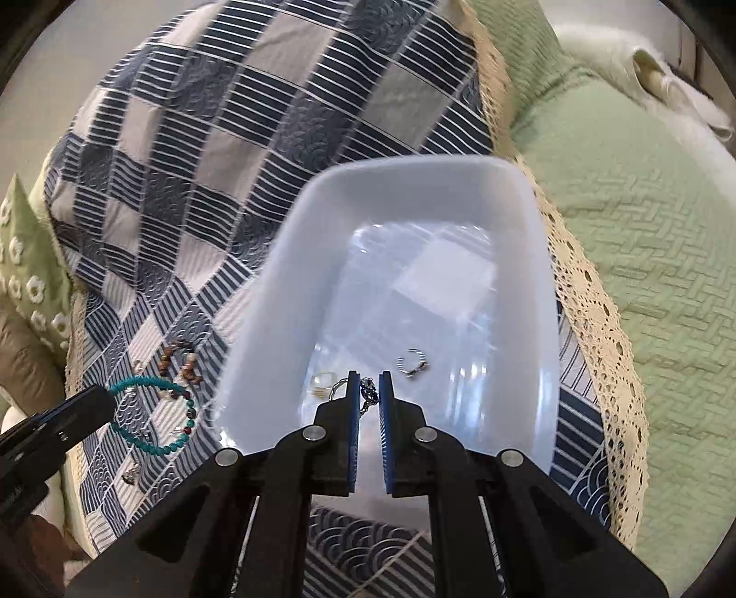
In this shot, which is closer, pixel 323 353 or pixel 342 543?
pixel 342 543

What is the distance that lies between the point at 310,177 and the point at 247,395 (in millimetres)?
225

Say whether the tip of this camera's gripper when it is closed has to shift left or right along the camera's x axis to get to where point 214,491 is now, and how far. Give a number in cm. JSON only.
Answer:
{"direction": "left", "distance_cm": 3.7}

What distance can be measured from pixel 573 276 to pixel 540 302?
0.071 meters

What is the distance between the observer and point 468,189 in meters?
0.242

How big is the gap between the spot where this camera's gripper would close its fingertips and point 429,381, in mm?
97

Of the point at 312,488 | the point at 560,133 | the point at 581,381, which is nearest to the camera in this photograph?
the point at 312,488

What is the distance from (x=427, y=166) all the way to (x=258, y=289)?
187mm

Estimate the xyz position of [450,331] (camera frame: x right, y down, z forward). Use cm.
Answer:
(6.9, 2.1, 22.5)

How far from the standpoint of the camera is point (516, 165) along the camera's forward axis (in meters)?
0.239

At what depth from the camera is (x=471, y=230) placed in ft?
0.876

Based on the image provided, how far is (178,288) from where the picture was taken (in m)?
0.350

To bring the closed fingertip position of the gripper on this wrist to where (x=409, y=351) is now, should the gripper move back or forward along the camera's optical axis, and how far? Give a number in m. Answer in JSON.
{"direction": "forward", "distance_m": 0.097}

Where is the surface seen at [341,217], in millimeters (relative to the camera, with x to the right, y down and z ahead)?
(-26, -94, 292)

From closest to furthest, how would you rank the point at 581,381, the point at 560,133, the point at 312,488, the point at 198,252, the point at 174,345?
the point at 312,488 → the point at 581,381 → the point at 560,133 → the point at 174,345 → the point at 198,252

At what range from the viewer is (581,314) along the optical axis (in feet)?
0.550

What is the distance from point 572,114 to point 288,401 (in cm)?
40.8

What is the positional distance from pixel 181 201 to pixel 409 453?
0.366m

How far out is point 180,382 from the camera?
0.268 meters

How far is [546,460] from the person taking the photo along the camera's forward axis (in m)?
0.106

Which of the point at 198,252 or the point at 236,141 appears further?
the point at 198,252

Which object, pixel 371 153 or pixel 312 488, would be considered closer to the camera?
pixel 312 488

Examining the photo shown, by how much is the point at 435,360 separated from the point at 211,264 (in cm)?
31.1

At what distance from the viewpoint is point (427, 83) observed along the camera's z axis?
217 mm

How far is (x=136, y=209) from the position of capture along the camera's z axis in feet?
0.905

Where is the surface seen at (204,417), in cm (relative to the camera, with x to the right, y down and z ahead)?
(-16.4, 11.3, 23.9)

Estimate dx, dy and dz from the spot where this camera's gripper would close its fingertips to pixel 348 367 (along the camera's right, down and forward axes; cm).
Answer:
(-1.5, 1.5, 10.5)
